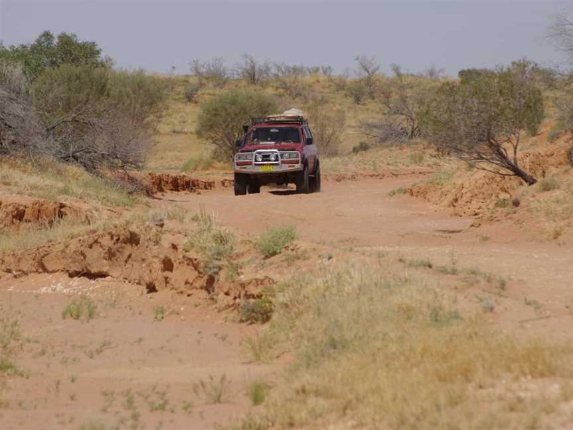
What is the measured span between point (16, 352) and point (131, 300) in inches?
117

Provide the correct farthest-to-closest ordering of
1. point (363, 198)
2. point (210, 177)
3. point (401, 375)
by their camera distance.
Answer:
1. point (210, 177)
2. point (363, 198)
3. point (401, 375)

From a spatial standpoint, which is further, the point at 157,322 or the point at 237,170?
the point at 237,170

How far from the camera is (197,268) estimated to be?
38.6 ft

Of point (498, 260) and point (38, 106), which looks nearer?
point (498, 260)

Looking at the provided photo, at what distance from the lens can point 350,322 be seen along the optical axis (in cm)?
793

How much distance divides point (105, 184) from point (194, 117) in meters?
33.9

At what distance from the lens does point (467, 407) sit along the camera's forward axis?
5555 mm

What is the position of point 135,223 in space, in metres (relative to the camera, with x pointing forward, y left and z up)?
(13.41, 2.31, -0.13)

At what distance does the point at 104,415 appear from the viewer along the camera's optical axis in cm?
703

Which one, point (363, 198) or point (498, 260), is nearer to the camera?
point (498, 260)

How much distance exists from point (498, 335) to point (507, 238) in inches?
324

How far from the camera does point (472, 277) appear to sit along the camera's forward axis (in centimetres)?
948

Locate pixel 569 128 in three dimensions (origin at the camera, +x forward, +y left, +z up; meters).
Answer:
(22.26, -7.21, 2.20)

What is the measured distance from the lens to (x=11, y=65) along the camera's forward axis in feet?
78.8

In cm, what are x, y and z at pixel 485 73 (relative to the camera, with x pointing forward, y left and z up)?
(1962, -447, 318)

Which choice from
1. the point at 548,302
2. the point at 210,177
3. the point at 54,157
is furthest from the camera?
the point at 210,177

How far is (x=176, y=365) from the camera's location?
9.15m

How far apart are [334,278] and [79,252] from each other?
18.7ft

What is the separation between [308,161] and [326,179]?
29.0 feet

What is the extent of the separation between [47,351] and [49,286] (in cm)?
379

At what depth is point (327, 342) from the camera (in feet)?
25.5

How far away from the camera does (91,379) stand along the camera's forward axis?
8.58 m
